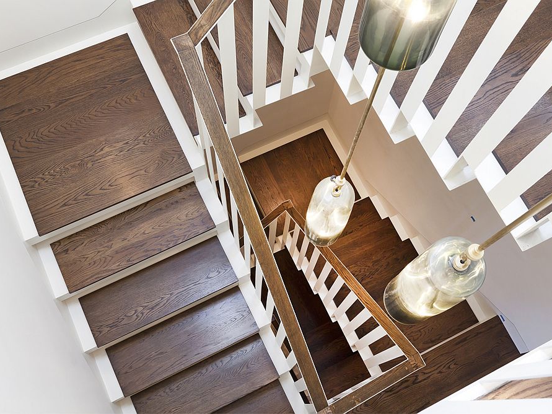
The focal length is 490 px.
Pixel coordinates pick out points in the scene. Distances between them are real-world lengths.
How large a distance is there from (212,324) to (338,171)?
1877 mm

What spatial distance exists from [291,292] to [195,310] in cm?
131

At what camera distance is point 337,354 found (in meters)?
3.84

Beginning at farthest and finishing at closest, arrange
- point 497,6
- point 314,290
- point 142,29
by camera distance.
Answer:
1. point 314,290
2. point 142,29
3. point 497,6

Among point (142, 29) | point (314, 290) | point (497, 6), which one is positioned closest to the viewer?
point (497, 6)

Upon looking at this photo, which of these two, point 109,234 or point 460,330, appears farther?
point 460,330

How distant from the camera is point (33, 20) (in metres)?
2.81

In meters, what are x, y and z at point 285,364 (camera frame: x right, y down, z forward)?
(0.06, 0.91, 2.86)

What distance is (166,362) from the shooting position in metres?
2.75

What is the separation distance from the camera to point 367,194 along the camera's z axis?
4.13m

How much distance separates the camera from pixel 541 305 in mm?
2606

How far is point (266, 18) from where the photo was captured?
7.28 feet

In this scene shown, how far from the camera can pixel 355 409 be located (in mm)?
2917

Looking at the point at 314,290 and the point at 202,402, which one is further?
the point at 314,290

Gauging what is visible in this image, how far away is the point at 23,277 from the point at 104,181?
0.68 metres

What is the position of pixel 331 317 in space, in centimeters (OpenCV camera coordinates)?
(41, 81, 362)

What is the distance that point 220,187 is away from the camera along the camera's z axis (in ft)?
7.26

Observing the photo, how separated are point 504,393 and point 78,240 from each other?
2.25m

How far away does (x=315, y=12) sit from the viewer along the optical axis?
2.85 m

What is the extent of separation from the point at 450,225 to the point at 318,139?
150cm

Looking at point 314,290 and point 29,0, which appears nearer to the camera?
point 29,0

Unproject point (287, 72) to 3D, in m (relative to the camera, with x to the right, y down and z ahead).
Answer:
(0.06, -0.74, 2.72)

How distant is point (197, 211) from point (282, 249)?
4.70ft
